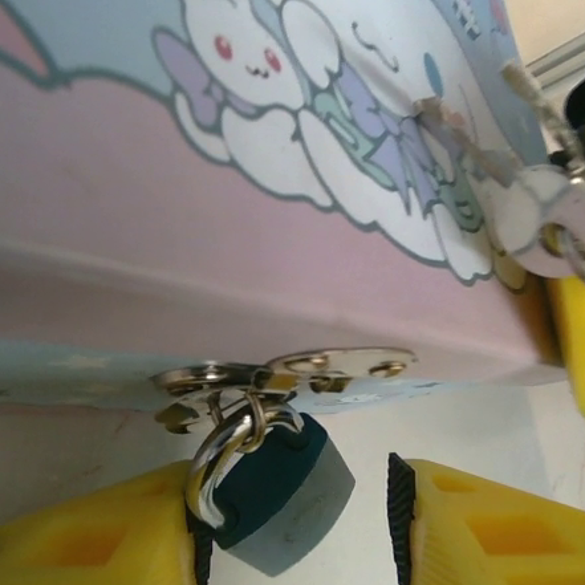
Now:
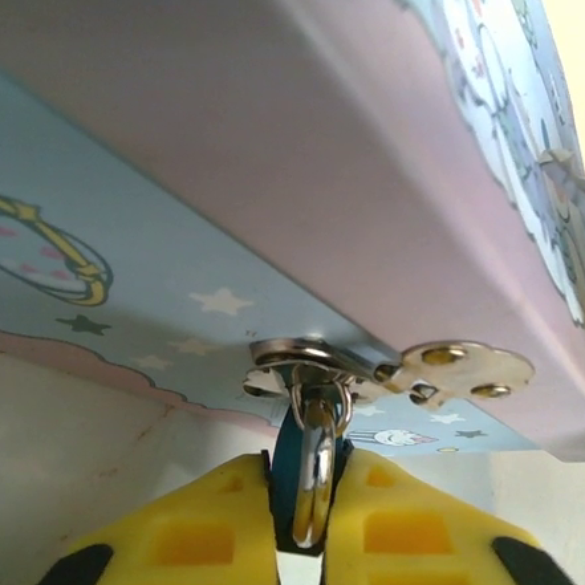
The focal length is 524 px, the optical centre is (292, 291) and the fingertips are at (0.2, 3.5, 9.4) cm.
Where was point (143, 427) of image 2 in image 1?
[116, 428]
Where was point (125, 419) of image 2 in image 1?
[96, 429]
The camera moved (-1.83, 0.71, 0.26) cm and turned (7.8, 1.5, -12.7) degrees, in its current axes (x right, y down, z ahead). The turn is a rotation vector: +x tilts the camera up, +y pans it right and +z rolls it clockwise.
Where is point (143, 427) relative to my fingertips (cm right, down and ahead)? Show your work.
In image 1: (116, 428)
Lens distortion: small
With the camera's turn undone = (116, 428) rotated by (-7.8, -1.5, 12.7) degrees = (58, 462)
Parallax in x = 58 - 143 = -85 px
Pixels from centre = 58 - 292 = -234 px
Depth = (focal length * move right - pixels from centre * move ahead) / parallax = (524 * (-1.83) - (-234) * 0.26) / (-85) = (-958.92 - (-60.84)) / (-85) = -898.08 / (-85) = 10.6 cm
Right of the camera = (x - centre x) * depth / focal length = (143 - 292) * 10.6 / 524 = -3.0 cm
Down from the camera = (y - centre y) * depth / focal length = (427 - 291) * 10.6 / 524 = 2.8 cm
From the fingertips = (right, down, depth) - fingertips = (-3.0, 2.8, 10.6) - (0.2, 3.5, 9.4) = (-3.2, -0.7, 1.2) cm
Would closing now pinch that exact spot? maybe
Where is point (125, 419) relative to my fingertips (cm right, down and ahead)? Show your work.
In image 1: (96, 429)
Lens distortion: small
With the camera's turn undone = (96, 429) rotated by (-7.8, -1.5, 12.7) degrees = (37, 458)
Parallax in x = 37 - 125 = -88 px
Pixels from centre = 37 - 292 = -255 px
Depth = (focal length * move right - pixels from centre * move ahead) / parallax = (524 * (-1.83) - (-255) * 0.26) / (-88) = (-958.92 - (-66.3)) / (-88) = -892.62 / (-88) = 10.1 cm
Right of the camera = (x - centre x) * depth / focal length = (125 - 292) * 10.1 / 524 = -3.2 cm
Down from the camera = (y - centre y) * depth / focal length = (419 - 291) * 10.1 / 524 = 2.5 cm
From the fingertips = (right, down, depth) - fingertips = (-3.2, 2.5, 10.1) - (0.2, 3.5, 9.4) = (-3.4, -1.0, 0.7) cm
Would closing now pinch that exact spot? maybe
